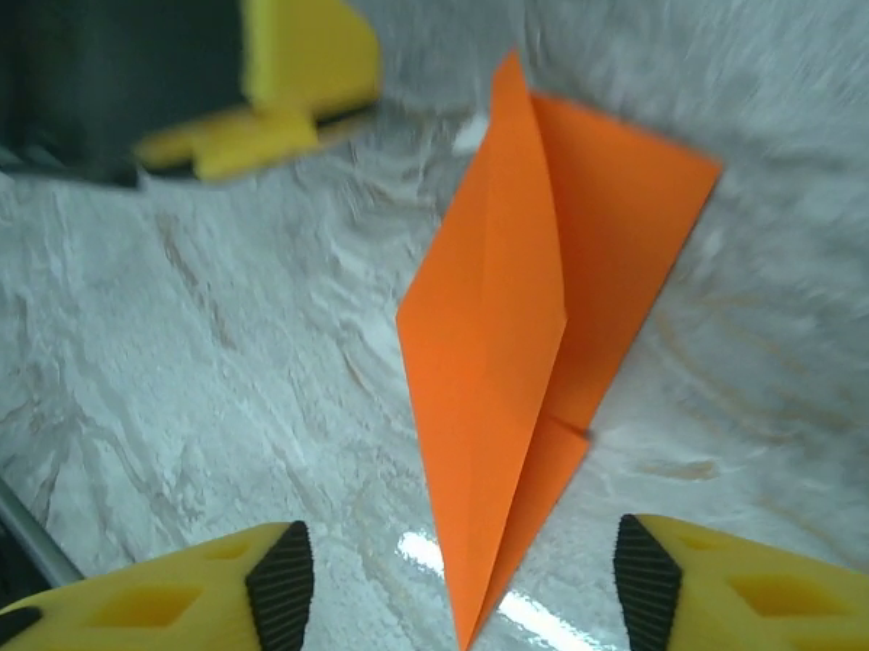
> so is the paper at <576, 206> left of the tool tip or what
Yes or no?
no
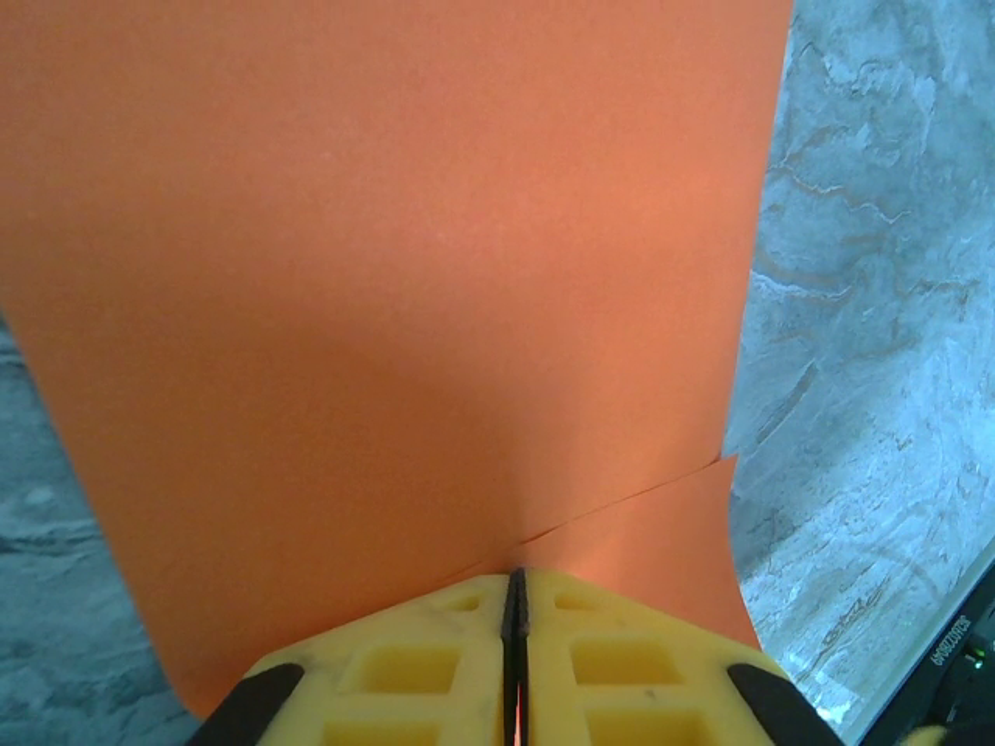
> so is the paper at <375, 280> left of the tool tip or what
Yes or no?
yes
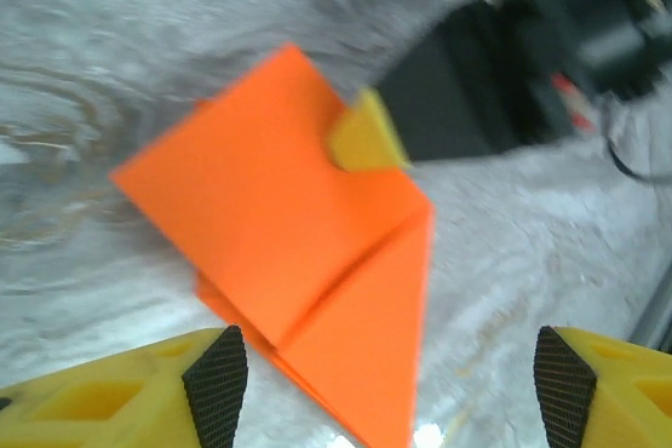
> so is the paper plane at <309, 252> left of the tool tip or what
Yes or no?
yes
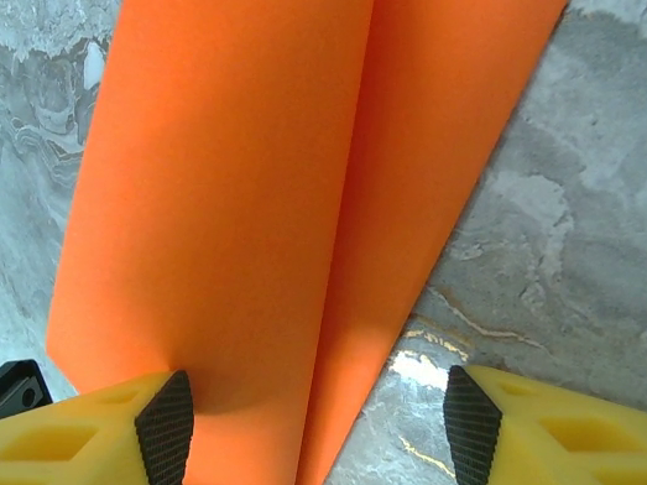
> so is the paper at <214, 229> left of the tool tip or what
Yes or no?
yes
